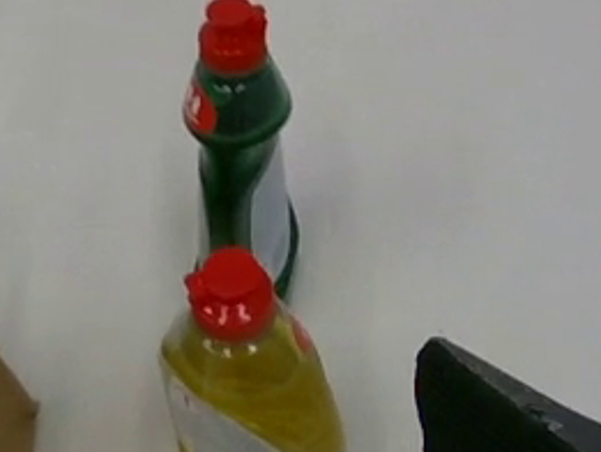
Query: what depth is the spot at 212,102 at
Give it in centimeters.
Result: 41.0 cm
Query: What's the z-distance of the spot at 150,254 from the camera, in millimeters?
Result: 568 mm
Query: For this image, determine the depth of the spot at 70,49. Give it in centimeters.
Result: 68.2 cm
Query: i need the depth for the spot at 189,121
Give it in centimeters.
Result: 42.4 cm
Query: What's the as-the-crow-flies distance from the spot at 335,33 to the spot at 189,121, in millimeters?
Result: 285 mm
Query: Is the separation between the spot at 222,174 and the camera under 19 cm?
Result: no
